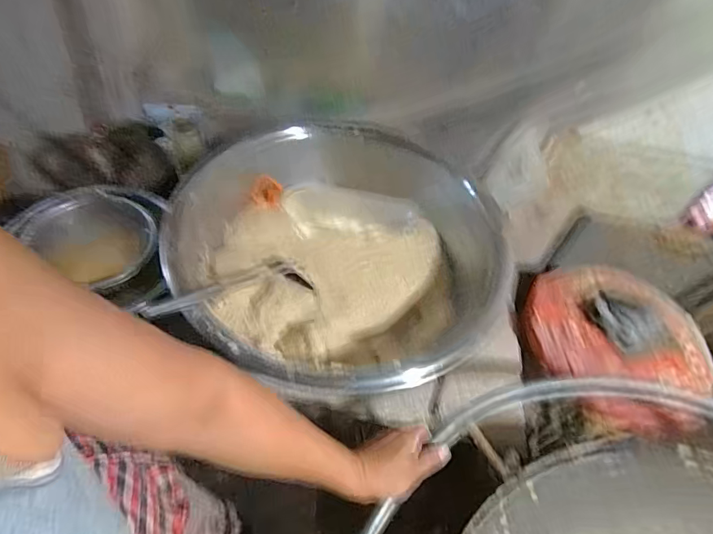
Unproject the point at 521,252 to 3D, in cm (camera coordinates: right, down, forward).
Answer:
(41.5, -3.7, 111.2)

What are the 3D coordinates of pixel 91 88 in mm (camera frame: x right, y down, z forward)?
(-670, -452, 1045)

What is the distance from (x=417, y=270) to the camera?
89.0 cm

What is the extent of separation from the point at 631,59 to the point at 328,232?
634mm

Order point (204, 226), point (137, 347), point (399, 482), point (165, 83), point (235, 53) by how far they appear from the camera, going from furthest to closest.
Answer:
1. point (165, 83)
2. point (235, 53)
3. point (204, 226)
4. point (399, 482)
5. point (137, 347)

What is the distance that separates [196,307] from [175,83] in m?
0.677

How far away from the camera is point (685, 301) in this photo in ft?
3.595

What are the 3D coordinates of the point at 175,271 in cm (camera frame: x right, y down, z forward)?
(-30.7, 0.7, 71.3)

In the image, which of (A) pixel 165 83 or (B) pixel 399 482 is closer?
(B) pixel 399 482

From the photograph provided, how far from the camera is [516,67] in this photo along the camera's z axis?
0.809 metres

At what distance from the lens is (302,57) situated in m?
0.898

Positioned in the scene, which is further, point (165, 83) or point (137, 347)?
point (165, 83)

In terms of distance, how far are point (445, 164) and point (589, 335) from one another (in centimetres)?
44.8

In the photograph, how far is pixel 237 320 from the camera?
30.60 inches

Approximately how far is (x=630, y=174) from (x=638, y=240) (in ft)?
0.635

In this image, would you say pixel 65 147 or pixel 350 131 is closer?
pixel 350 131

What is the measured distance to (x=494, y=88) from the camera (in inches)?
33.07

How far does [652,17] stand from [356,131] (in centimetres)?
54.3

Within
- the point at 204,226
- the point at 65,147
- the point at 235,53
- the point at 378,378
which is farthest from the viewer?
the point at 65,147

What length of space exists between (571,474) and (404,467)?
20.9 centimetres

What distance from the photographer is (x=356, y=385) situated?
0.596 meters

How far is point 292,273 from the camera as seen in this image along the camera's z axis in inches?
32.37

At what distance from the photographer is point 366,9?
0.771 m
